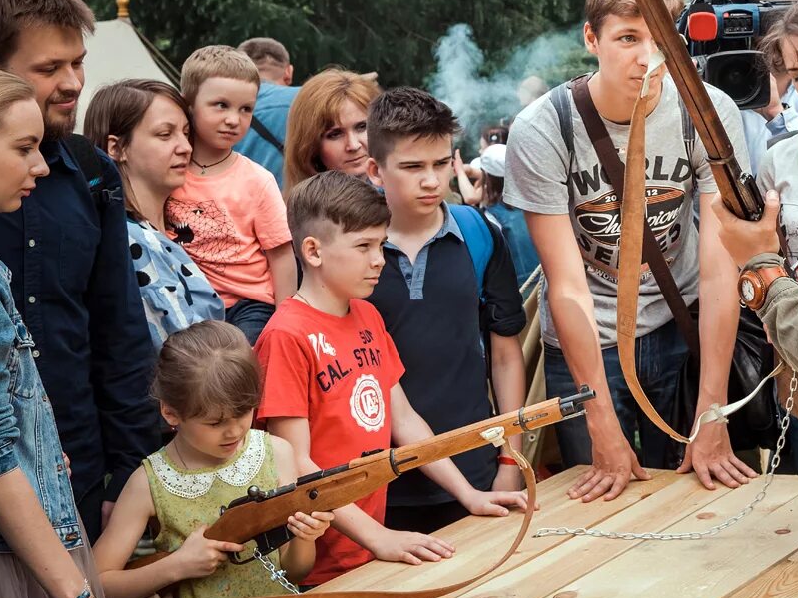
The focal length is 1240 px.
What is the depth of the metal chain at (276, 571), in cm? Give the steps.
Endpoints: (254, 548), (297, 594)
Real size ~ 14.4 cm
Size in pixels = sqrt((297 - 254)**2 + (594 - 548)**2) = 63 px
Depth = focal length * real size / size in pixels = 1240 * 14.4 / 63 = 283.4 cm
